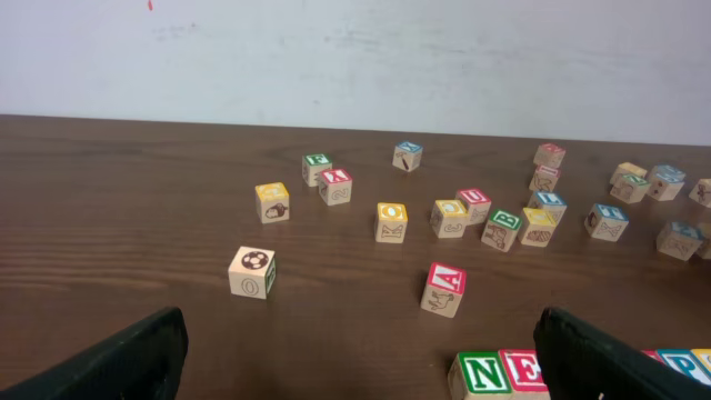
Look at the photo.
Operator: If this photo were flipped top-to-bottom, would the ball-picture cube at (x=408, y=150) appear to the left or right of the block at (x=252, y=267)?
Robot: Right
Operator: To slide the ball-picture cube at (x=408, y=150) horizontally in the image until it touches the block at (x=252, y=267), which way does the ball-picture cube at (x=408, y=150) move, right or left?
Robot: Left
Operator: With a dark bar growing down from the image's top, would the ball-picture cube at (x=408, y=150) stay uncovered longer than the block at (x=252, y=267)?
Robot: No
